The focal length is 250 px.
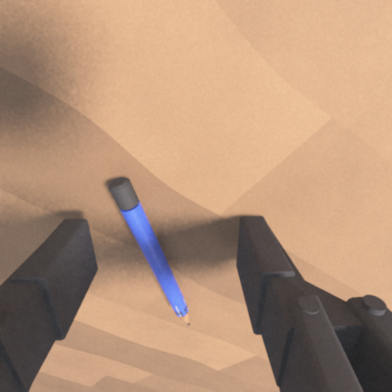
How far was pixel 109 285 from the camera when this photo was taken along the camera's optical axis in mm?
138

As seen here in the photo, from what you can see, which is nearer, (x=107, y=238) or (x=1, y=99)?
(x=1, y=99)

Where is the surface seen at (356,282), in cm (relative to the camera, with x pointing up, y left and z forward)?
(-4.1, -7.6, 11.9)

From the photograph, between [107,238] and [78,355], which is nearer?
[107,238]

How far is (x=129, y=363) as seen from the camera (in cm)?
21.3

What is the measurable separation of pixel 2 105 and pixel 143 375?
0.247 m

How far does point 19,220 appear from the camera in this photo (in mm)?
110

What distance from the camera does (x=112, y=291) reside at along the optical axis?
5.57 inches

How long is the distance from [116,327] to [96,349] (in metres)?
0.049

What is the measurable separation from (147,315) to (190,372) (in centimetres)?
10.1

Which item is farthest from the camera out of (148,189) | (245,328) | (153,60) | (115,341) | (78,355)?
(78,355)

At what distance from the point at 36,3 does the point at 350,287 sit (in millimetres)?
158

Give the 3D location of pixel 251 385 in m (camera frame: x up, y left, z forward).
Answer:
(-0.169, -0.050, 0.223)

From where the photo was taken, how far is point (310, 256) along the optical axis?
109mm

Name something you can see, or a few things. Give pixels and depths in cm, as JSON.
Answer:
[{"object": "pen", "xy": [148, 243], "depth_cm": 10.1}]

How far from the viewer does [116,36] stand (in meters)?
0.063

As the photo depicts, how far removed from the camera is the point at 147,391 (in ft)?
0.856

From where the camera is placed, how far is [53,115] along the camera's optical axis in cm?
7.8
